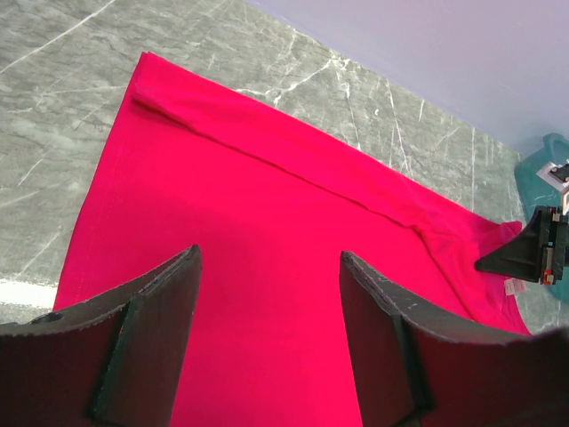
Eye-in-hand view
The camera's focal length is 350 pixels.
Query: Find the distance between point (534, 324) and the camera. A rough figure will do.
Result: 59 cm
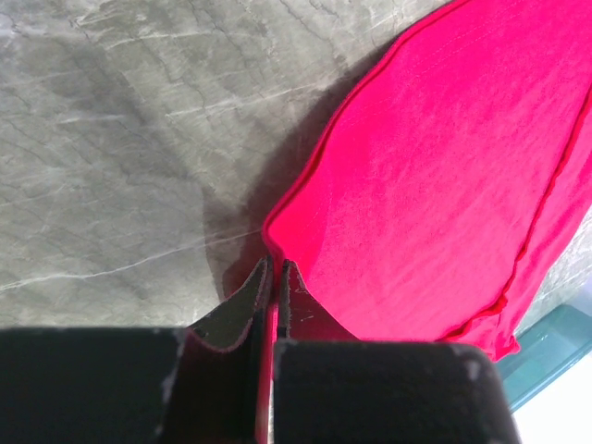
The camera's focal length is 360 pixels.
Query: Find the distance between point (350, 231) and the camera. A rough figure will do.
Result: 22 cm
